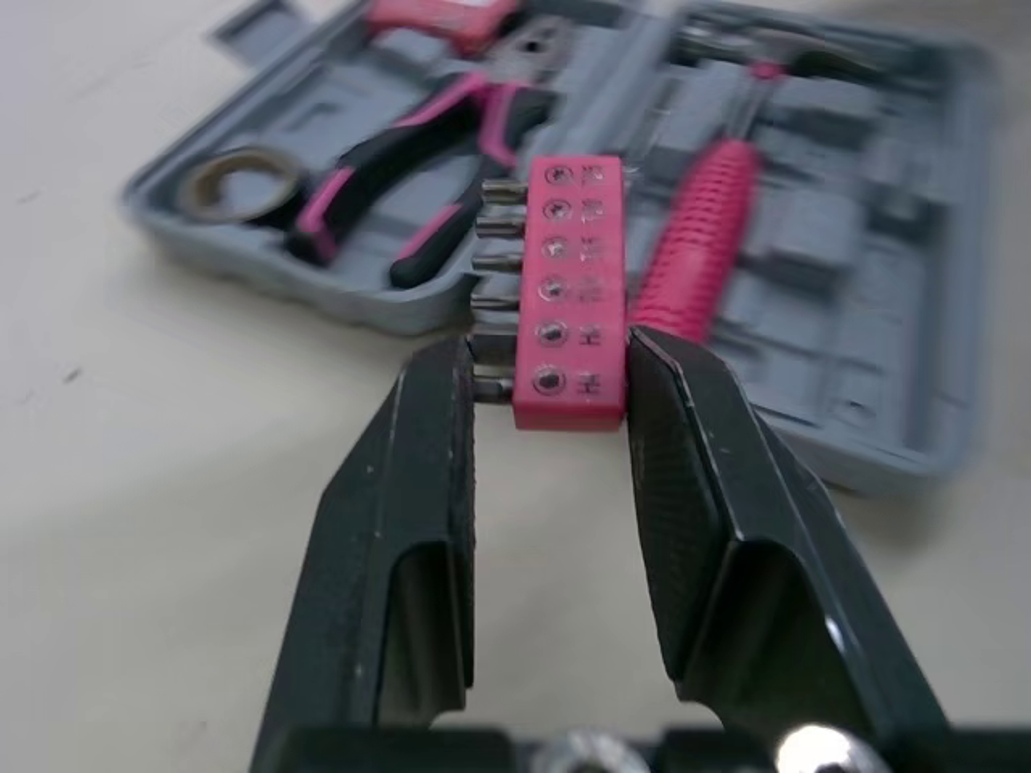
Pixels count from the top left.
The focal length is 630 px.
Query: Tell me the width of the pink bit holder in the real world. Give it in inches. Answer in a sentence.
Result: The true width of the pink bit holder is 0.6 inches.
